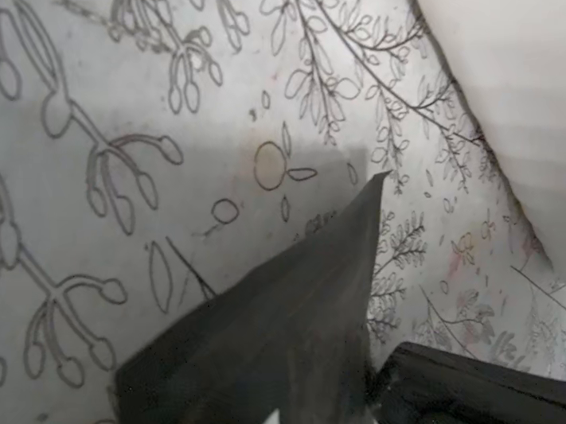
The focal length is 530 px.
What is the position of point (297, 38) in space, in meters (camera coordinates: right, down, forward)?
(0.003, -0.032, 0.109)

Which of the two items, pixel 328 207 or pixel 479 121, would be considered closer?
pixel 328 207

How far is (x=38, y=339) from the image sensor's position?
7.3 centimetres

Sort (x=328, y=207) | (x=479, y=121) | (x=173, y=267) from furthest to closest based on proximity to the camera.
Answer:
(x=479, y=121)
(x=328, y=207)
(x=173, y=267)

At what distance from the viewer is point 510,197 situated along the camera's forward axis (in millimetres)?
203

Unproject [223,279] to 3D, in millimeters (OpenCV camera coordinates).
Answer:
(-11, 12, 99)

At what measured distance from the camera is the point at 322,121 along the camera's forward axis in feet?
0.38

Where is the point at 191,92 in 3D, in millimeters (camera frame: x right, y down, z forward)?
(-16, -19, 90)

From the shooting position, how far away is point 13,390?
0.07 m

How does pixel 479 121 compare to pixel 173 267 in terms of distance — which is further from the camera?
pixel 479 121

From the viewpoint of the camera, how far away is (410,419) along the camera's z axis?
0.436 feet

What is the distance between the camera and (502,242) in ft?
0.66

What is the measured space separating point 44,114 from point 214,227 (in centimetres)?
3.6

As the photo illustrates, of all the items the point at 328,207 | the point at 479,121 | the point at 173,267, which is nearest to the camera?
the point at 173,267

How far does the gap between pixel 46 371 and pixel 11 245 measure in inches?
0.71

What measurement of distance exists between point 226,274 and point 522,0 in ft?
0.26

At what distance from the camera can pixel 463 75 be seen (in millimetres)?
147

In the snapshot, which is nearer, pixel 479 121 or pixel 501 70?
pixel 501 70

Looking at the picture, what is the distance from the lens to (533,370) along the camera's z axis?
0.24m

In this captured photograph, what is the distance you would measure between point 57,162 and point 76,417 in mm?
36

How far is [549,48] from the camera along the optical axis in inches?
4.76

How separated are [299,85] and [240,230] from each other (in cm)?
3.1

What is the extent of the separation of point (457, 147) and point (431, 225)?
25 millimetres
